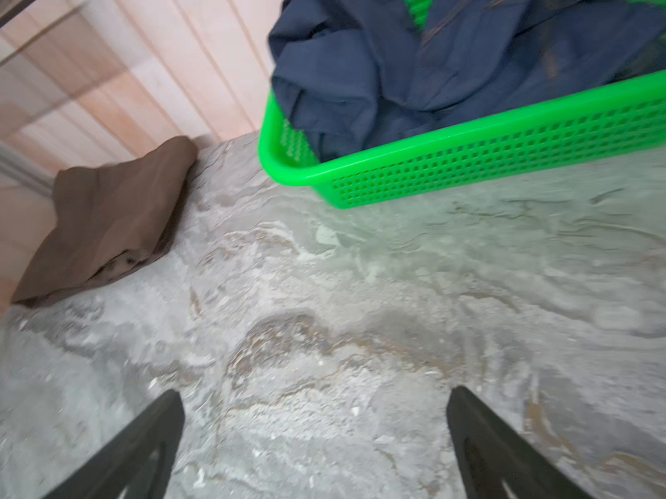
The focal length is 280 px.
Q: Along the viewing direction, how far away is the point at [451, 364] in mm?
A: 219 mm.
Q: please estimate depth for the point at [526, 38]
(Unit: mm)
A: 260 mm.
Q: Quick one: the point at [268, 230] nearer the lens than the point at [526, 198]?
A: No.
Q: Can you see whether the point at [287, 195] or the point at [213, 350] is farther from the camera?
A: The point at [287, 195].
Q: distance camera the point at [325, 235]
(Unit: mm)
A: 314 mm.
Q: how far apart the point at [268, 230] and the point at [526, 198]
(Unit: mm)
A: 269 mm.
